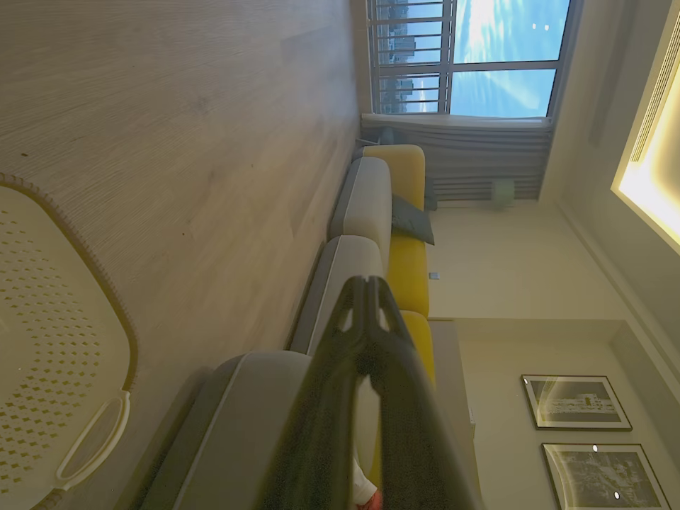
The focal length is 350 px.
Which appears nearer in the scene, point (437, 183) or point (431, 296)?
point (431, 296)

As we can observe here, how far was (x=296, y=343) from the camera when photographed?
4.729 feet

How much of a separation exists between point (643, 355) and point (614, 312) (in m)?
0.373

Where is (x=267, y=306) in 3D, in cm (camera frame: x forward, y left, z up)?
(128.1, 26.0, -18.4)

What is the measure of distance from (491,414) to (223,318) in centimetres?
211.8

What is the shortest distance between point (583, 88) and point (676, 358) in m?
2.657

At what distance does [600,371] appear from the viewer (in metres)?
2.475

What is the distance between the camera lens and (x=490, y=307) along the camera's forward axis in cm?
269.8

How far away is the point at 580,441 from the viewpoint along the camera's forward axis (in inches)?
82.57

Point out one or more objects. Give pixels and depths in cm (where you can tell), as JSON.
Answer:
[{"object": "sofa", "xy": [363, 205], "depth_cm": 227.1}, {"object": "window", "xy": [484, 57]}]

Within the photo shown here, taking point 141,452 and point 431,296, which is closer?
point 141,452

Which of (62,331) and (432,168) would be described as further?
(432,168)

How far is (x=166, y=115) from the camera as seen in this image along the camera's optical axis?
0.750m

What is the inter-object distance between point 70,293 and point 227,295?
59.0cm

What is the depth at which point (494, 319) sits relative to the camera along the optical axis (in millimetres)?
2613

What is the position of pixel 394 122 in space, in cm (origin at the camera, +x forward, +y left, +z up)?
(362.3, -57.4, 142.1)

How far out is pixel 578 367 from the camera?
251.3 centimetres

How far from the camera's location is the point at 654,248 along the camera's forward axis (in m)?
2.544
